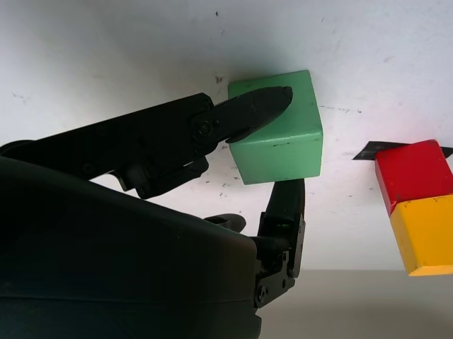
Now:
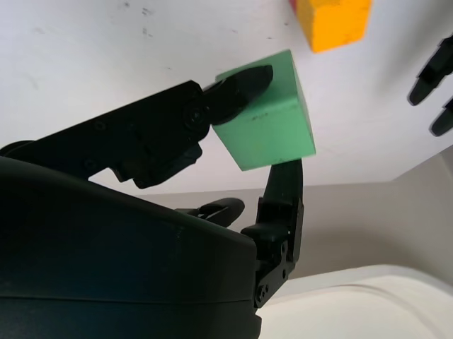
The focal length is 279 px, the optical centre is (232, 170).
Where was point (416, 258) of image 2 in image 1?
out of view
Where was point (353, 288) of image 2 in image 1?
out of view
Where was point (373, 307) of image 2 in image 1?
out of view
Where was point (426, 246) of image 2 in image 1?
out of view
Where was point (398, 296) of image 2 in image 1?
out of view
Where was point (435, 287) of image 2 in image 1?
out of view
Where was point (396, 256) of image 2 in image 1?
out of view
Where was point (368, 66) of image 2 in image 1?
out of view
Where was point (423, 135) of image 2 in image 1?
out of view
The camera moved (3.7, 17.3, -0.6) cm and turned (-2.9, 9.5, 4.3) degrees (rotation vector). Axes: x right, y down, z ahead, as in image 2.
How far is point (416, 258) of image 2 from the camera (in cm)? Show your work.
Match in image 1: out of view, so can't triangulate
Estimated depth ~ 85.6 cm
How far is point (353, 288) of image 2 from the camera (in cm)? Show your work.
Match in image 1: out of view, so can't triangulate
Estimated depth ~ 76.3 cm
